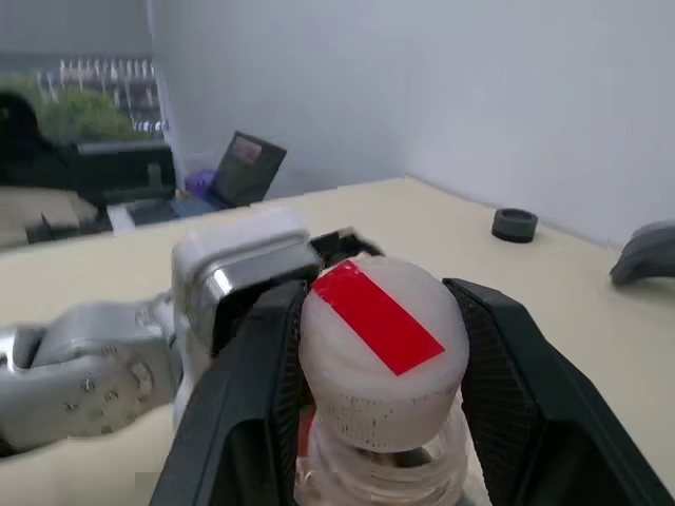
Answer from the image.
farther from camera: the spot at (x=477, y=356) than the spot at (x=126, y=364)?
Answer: no
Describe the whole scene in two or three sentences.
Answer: In the foreground, black gripper jaws close around a white cap marked with a red strip, on top of a clear bottle, with a silver and white robotic hand beside it. Behind them is a cream-coloured table with a black ring-shaped object on it and a dark object at the right edge. A plain pale wall rises behind the table, and a dark laptop-like screen and a window with greenery outside appear at the upper left.
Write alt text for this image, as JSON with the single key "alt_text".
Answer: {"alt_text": "A white bottle cap with a red stripe held between black gripper jaws, next to a metallic robotic hand over a pale table"}
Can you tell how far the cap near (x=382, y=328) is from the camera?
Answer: about 80 mm
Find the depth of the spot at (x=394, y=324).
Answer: about 80 mm
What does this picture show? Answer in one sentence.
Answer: A black gripper holds a clear bottle by its white cap, which has a strip of red tape on top, while a silver and white robotic hand reaches in from the left.
